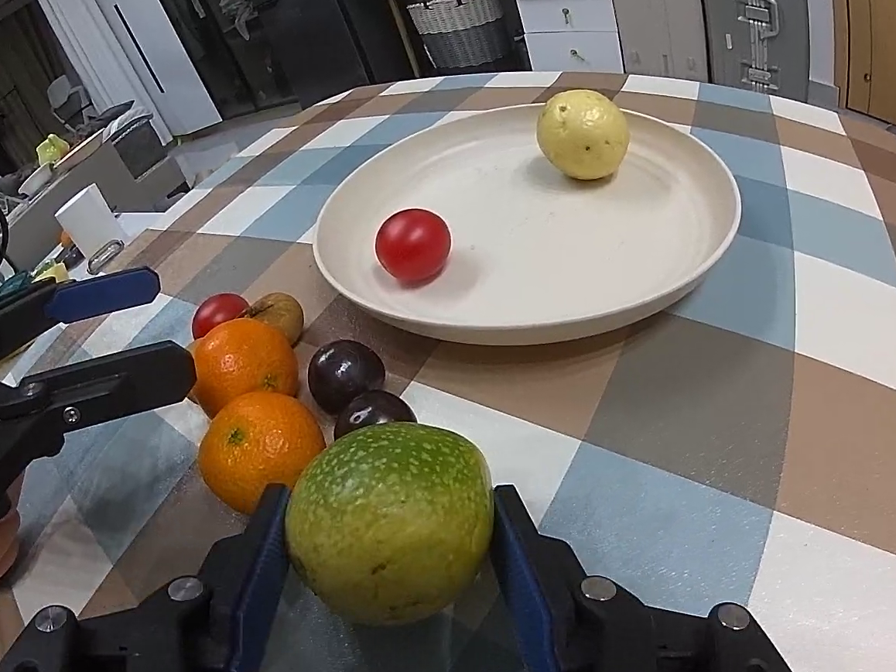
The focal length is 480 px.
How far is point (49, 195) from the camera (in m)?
1.020
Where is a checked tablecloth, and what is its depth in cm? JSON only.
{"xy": [754, 468], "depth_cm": 11.4}
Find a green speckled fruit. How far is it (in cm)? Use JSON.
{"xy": [391, 522], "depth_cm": 9.5}
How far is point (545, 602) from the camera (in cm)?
7.3
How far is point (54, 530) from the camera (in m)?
0.195
